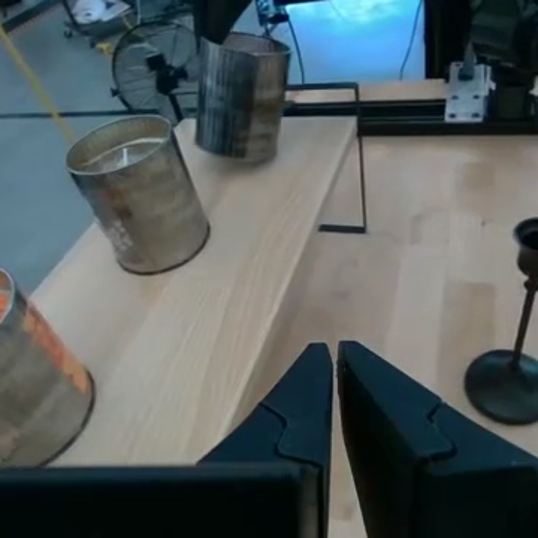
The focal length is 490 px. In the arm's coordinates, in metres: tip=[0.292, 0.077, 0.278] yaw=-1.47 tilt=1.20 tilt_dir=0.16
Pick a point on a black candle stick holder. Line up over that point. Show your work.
Black candle stick holder: pixel (510, 386)
Spot straight below the gripper: below the picture
Gap right in the picture ≈ 0.130 m
Gap up in the picture ≈ 0.162 m
Picture right, in the arm's axes = (cos(yaw), sin(yaw)) = (cos(-1.47), sin(-1.47)) = (0.101, -0.995)
Picture up, in the arm's axes = (-sin(yaw), cos(yaw)) = (0.995, 0.101)
Move = gap right * picture right + gap up * picture up = 0.130 * (0.101, -0.995) + 0.162 * (0.995, 0.101) = (0.174, -0.113) m
New position = tip + move = (0.292, 0.077) + (0.174, -0.113) = (0.466, -0.036) m
Distance to move = sqrt(0.174^2 + (-0.113)^2) = 0.207 m
Already lined up (within 0.02 m)? 0.207 >= 0.02, so no
